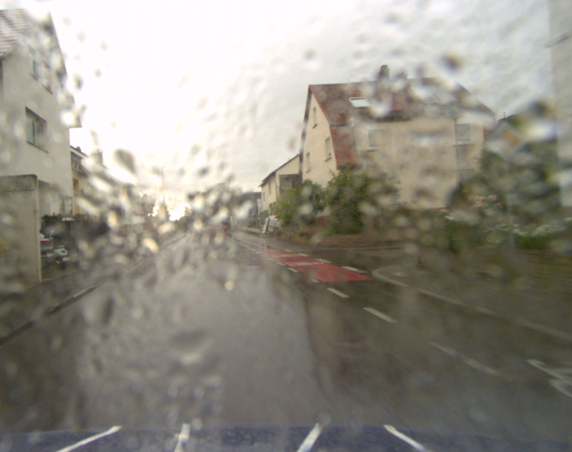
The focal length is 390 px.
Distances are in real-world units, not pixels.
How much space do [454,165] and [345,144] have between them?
6.31m

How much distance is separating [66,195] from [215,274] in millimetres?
9187

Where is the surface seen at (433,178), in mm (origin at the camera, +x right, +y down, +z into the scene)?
(8071, -2756, 25957)

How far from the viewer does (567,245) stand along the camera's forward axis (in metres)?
8.35

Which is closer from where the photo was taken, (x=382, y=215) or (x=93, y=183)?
(x=382, y=215)

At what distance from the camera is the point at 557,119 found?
10.6 m

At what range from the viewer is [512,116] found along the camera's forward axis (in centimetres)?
4339

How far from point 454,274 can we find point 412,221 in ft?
38.3

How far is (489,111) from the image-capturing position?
86.0 ft

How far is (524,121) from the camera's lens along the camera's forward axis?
43609 millimetres

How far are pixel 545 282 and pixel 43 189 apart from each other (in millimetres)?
15826

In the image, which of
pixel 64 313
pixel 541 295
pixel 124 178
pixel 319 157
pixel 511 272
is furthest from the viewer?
pixel 124 178

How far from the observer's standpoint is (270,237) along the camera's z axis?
122ft

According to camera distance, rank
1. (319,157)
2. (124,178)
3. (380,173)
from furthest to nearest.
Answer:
(124,178) > (319,157) > (380,173)

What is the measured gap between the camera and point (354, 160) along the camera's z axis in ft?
81.7

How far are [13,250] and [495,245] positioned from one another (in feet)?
37.1

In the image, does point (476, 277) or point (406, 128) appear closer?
point (476, 277)

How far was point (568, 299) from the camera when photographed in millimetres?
7771

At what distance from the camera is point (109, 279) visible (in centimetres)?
1123

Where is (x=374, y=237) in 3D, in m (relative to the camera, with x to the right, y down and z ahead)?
(4.03, 0.58, 21.56)

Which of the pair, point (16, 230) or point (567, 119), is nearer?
point (16, 230)

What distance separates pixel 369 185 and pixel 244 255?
44374 millimetres

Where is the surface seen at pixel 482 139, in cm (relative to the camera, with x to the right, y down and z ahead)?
(1079, -503, 2657)
